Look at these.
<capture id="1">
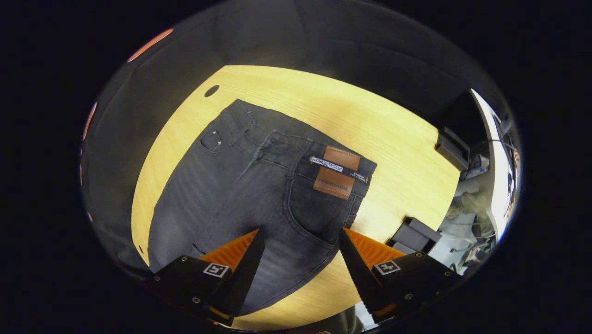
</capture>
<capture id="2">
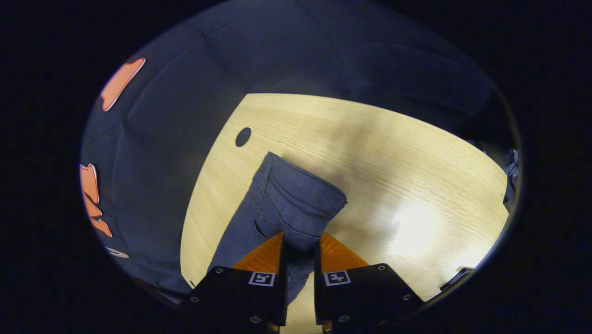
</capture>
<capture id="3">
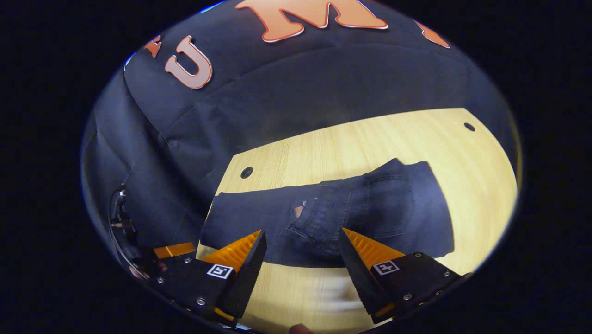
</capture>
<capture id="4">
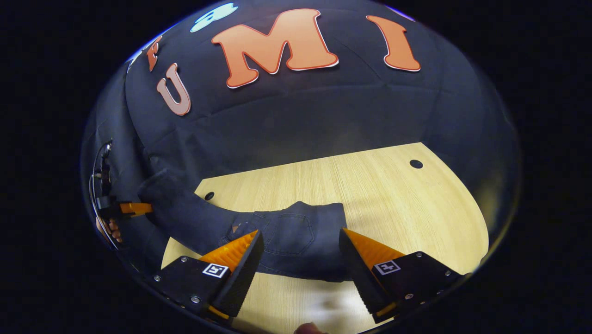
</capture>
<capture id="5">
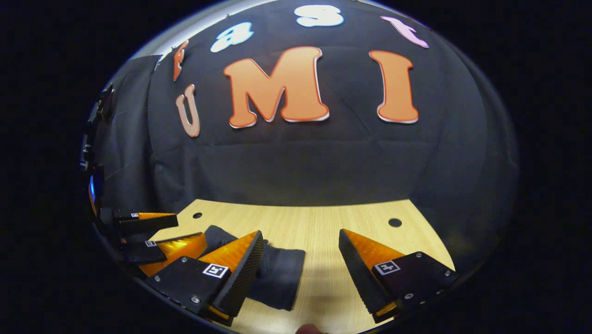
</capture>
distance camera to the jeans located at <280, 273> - 27.5 cm.
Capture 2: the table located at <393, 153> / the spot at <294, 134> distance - 16.6 cm.
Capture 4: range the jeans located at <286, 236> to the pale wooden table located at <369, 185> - 29.1 cm.
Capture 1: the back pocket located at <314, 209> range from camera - 17.0 cm.
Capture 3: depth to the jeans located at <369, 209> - 21.0 cm.
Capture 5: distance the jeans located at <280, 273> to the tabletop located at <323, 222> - 26.2 cm.
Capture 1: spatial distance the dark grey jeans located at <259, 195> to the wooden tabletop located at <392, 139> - 23.2 cm.
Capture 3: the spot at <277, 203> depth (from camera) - 34.7 cm.
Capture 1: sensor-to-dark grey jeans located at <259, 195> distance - 19.0 cm.
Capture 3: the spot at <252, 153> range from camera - 61.6 cm.
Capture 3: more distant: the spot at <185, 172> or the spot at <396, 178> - The spot at <185, 172>.
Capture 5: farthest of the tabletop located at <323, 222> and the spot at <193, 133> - The spot at <193, 133>.
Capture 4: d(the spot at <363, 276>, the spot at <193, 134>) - 77.8 cm.
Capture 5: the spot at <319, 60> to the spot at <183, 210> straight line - 96.1 cm.
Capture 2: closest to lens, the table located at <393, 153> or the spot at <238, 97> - The table located at <393, 153>.
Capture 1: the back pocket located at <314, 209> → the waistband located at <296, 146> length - 9.8 cm.
